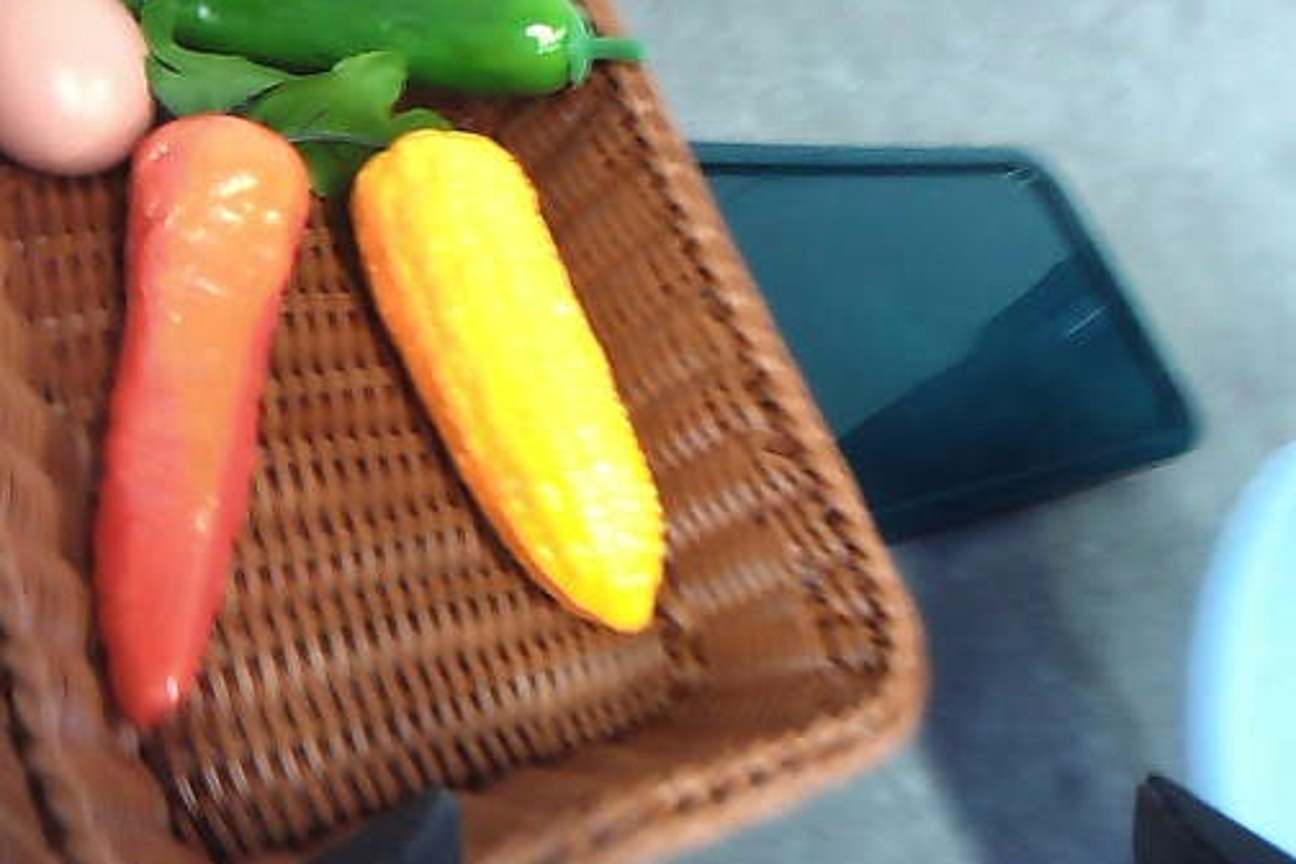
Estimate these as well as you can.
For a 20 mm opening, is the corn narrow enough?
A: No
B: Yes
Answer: A
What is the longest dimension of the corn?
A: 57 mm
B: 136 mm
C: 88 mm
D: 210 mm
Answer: B
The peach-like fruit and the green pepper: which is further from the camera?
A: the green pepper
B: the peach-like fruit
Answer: A
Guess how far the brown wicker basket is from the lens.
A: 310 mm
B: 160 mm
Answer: A
